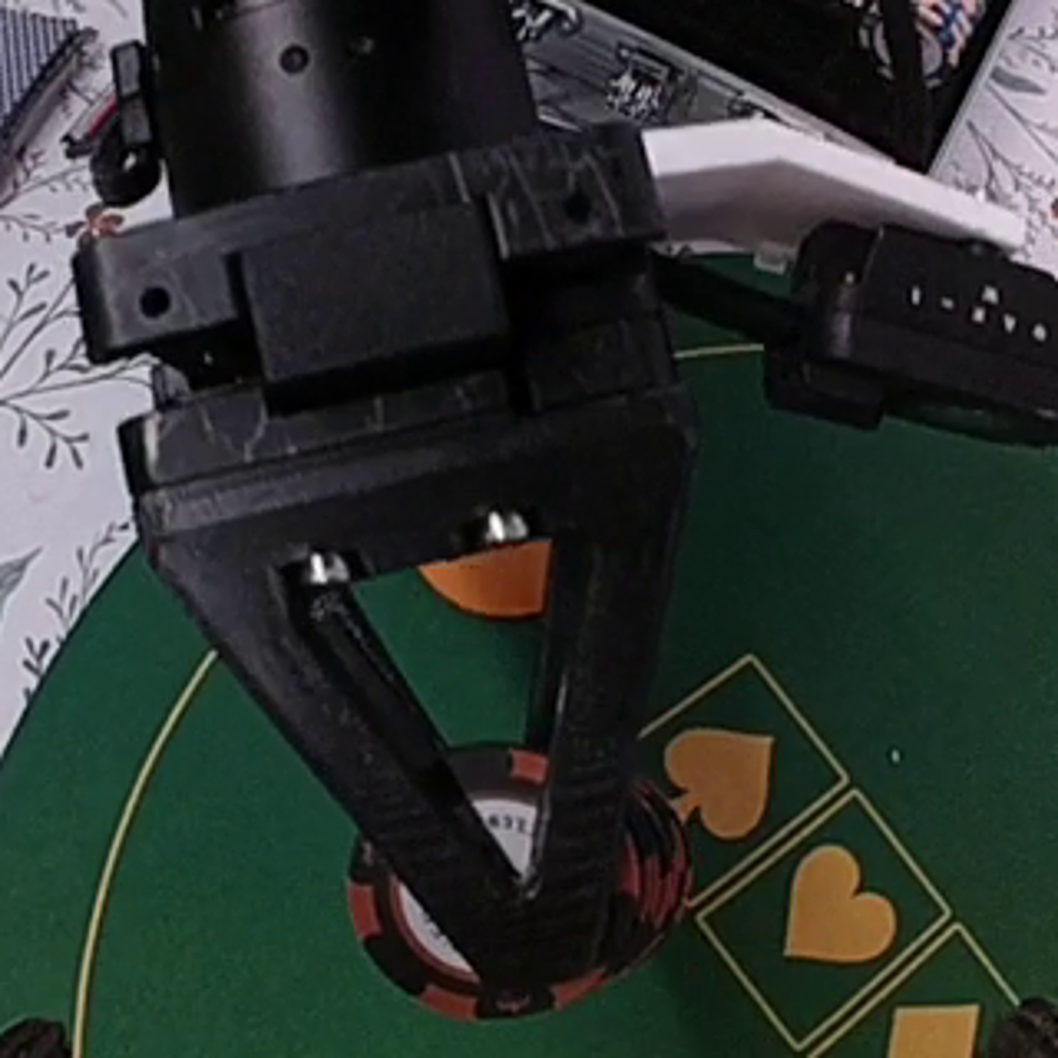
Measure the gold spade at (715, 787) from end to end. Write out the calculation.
Actual span ~ 2.6 cm
Opposite edges: (712, 833), (721, 731)
Apparent span = sqrt((721 - 712)**2 + (833 - 731)**2) = 102 px
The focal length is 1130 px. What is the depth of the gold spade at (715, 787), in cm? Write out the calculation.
Depth = focal length * actual span / apparent span = 1130 * 2.6 / 102 = 28.8 cm
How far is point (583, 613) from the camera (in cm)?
13.8
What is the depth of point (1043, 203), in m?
0.392
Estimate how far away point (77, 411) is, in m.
0.300
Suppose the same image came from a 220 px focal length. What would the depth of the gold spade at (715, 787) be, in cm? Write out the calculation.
Depth = focal length * actual span / apparent span = 220 * 2.6 / 102 = 5.6 cm
